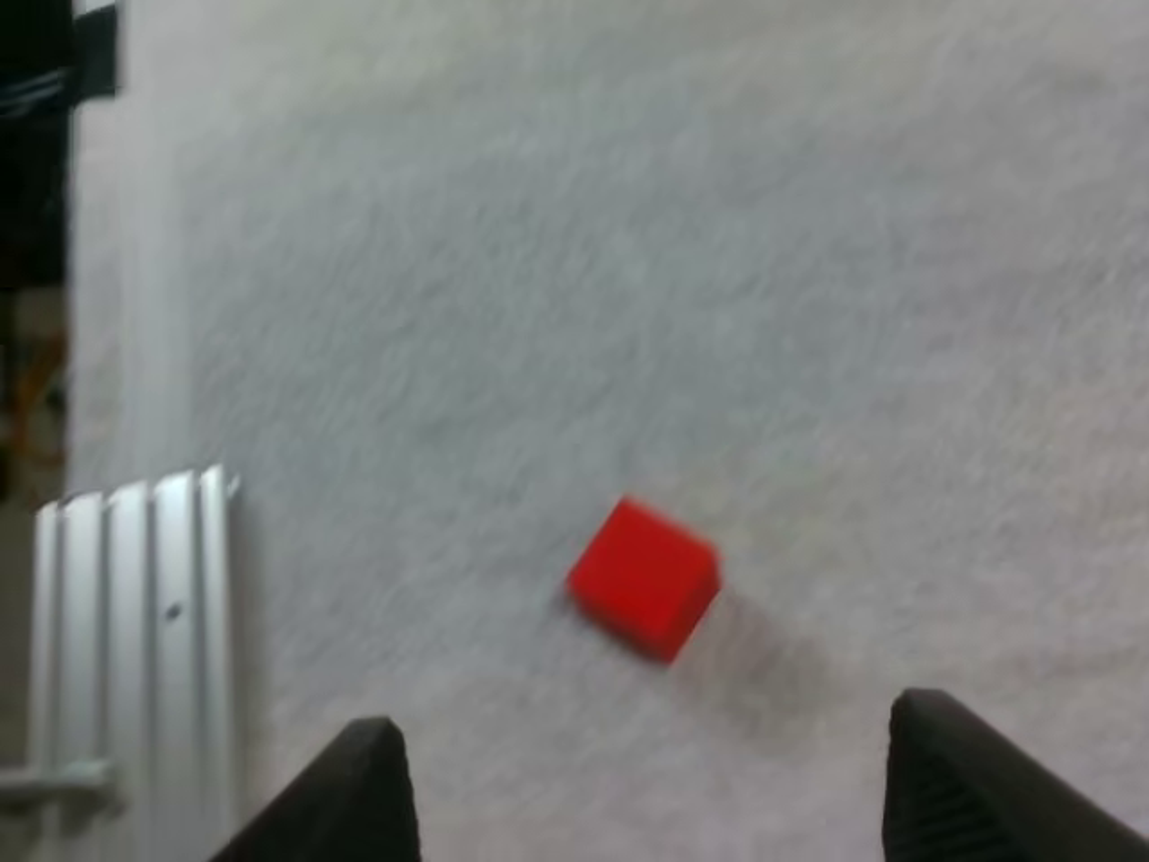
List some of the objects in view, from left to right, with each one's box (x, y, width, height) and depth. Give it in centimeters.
silver aluminum profile: [7, 467, 232, 395], 40.0 cm
red cube: [567, 497, 153, 166], 37.3 cm

